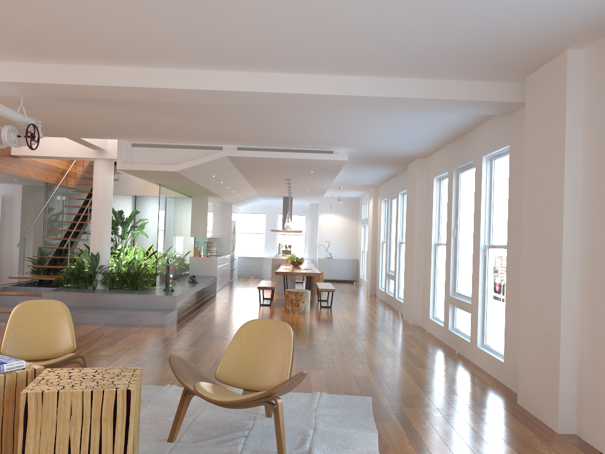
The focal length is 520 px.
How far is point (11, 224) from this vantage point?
12021 millimetres

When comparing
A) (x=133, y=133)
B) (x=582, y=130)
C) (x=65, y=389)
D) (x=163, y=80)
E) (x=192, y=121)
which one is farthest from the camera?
(x=133, y=133)

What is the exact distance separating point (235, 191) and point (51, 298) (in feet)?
17.1

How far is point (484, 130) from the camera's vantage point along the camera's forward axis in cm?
586

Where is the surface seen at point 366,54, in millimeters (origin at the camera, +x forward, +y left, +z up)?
(4103, -497, 1349)

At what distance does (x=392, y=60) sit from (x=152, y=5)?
1899 millimetres

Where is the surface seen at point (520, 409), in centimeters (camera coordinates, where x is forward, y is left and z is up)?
(432, -180, -150)

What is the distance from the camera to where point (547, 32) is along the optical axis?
3.56m

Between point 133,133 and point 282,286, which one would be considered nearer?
point 133,133

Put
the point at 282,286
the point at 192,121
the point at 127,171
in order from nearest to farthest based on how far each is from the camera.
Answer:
1. the point at 192,121
2. the point at 127,171
3. the point at 282,286

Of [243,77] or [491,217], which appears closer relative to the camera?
[243,77]

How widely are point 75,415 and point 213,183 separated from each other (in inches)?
300

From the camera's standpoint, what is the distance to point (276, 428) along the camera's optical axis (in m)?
3.14

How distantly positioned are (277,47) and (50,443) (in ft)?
9.93

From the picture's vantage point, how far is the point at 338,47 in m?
3.98

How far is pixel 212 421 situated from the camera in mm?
3727

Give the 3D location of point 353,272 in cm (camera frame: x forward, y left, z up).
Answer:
(1672, -161, -144)

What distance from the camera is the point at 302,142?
7.43 m

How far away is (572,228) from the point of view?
382 centimetres

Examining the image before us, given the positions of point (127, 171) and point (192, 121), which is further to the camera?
point (127, 171)

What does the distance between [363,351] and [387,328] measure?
180 centimetres

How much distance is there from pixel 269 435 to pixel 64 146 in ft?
23.3

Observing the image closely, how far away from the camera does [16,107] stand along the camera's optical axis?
594cm
